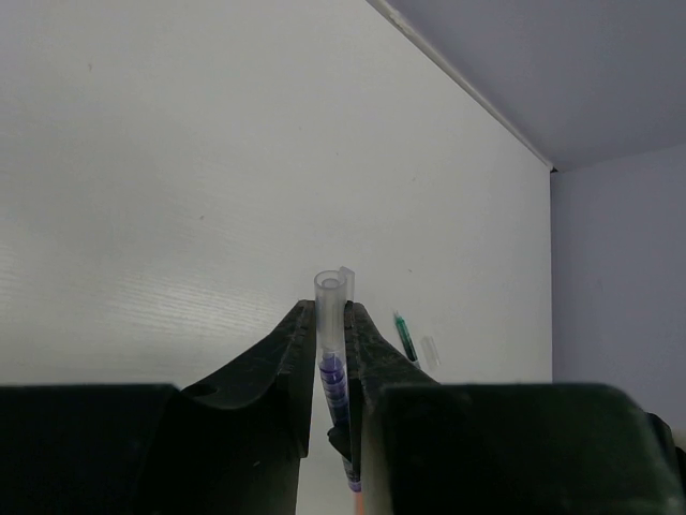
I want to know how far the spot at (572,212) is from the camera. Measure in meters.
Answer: Around 0.882 meters.
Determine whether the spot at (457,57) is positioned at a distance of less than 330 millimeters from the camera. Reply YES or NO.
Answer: NO
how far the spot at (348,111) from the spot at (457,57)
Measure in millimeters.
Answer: About 272 millimeters, straight-line.
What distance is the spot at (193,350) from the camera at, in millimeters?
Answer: I'd say 320 millimeters.
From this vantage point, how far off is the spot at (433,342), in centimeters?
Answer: Estimated at 53.6 centimeters.
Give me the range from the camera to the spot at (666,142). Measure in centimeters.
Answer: Approximately 77.3 centimeters.
